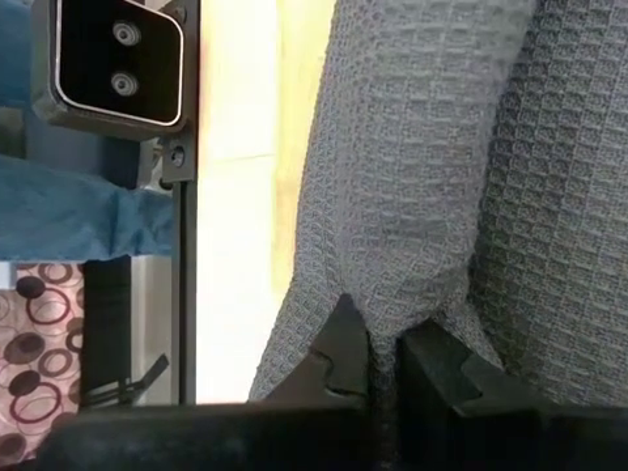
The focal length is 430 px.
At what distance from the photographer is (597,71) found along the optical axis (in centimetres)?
8.4

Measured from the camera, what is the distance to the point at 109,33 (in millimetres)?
151

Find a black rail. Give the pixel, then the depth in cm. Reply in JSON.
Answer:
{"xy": [182, 196], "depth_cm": 17.7}

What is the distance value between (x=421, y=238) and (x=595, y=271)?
40 mm

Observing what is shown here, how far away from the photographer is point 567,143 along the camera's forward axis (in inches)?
3.44

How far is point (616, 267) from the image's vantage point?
0.085 m

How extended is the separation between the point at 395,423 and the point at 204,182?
0.387 ft

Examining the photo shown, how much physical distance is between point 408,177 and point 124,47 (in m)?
0.126

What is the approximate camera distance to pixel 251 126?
15.1 centimetres

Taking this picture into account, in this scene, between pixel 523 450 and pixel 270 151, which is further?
pixel 270 151

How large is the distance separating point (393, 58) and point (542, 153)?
0.040 metres

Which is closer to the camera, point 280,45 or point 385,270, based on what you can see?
point 385,270

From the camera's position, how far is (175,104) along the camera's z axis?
0.557ft

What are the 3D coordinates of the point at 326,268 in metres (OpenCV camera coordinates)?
(0.003, 0.008, 0.100)

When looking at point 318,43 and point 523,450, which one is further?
point 318,43

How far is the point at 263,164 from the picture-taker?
0.147m

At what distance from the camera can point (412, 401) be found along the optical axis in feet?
0.240

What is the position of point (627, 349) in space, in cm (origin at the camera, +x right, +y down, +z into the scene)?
(6.7, 2.4, 8.5)

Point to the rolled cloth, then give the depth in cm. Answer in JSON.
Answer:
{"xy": [377, 295], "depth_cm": 8.5}
